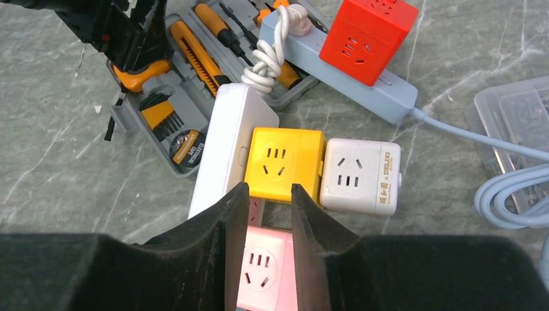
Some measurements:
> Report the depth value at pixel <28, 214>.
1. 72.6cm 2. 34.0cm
2. 34.0cm
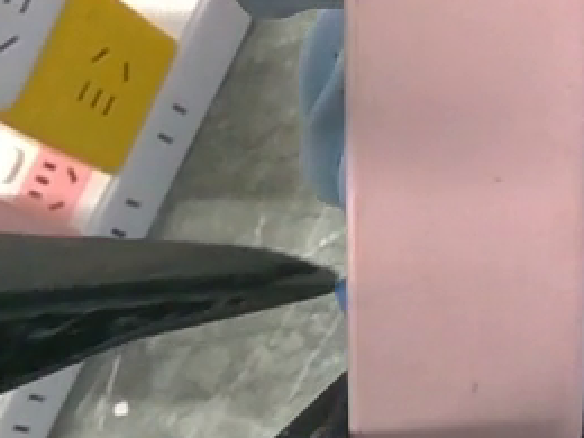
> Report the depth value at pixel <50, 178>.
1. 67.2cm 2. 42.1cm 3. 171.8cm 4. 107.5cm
2. 42.1cm
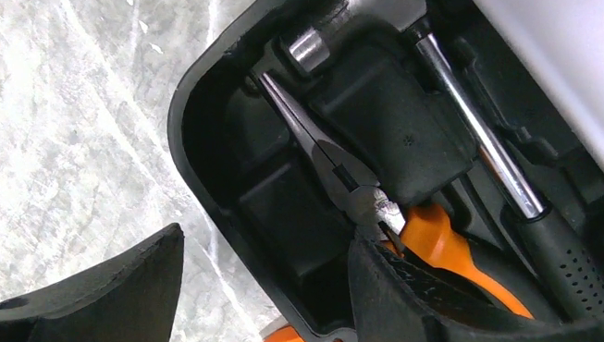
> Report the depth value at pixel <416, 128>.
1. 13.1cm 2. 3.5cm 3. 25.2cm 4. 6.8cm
1. 13.1cm
